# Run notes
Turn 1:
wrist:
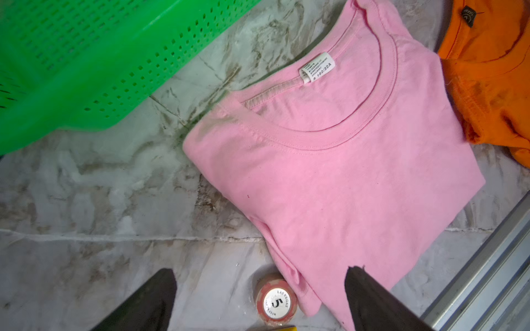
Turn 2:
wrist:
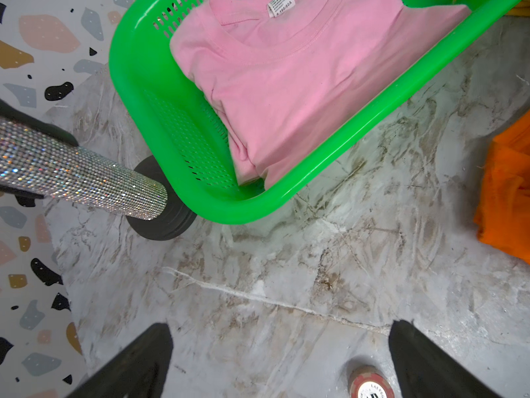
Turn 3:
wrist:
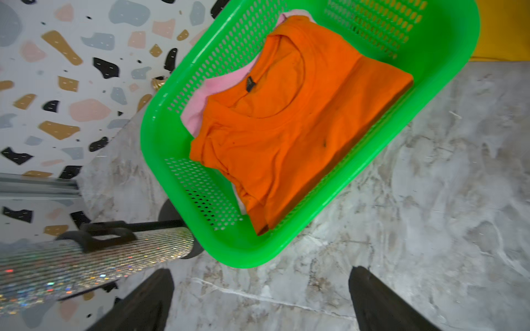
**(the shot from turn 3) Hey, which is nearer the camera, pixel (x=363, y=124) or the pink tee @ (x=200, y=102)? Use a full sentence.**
Comparing how far pixel (x=363, y=124) and the pink tee @ (x=200, y=102) are from the camera, the nearer is pixel (x=363, y=124).

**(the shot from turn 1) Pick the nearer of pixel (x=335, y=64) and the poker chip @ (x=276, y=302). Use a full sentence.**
Comparing pixel (x=335, y=64) with the poker chip @ (x=276, y=302), the nearer to the camera is the poker chip @ (x=276, y=302).

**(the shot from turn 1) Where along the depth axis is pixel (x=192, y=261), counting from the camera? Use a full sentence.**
The distance from the camera to pixel (x=192, y=261) is 7.0 inches.

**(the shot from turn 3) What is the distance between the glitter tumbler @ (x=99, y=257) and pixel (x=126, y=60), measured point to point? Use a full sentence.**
Going straight from the glitter tumbler @ (x=99, y=257) to pixel (x=126, y=60) covers 13.9 inches.

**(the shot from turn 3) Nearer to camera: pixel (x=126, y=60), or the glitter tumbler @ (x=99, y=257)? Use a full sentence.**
Comparing how far pixel (x=126, y=60) and the glitter tumbler @ (x=99, y=257) are from the camera, the nearer is the glitter tumbler @ (x=99, y=257).

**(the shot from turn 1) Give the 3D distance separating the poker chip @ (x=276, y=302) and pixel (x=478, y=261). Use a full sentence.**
The actual distance between the poker chip @ (x=276, y=302) and pixel (x=478, y=261) is close to 9.9 inches.

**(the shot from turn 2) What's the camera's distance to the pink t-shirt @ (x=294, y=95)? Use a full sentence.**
The camera's distance to the pink t-shirt @ (x=294, y=95) comes out to 10.4 inches.

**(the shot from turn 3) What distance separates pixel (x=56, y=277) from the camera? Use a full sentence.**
Relative to the camera, pixel (x=56, y=277) sits at a depth of 4.8 inches.

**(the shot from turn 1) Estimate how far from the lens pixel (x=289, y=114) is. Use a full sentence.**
Pixel (x=289, y=114) lies at roughly 7.4 inches from the camera.

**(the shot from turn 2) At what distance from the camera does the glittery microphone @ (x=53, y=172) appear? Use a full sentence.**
The camera's distance to the glittery microphone @ (x=53, y=172) comes out to 5.8 inches.

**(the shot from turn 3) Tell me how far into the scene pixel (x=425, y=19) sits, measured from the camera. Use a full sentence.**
Pixel (x=425, y=19) sits 8.0 inches from the camera.

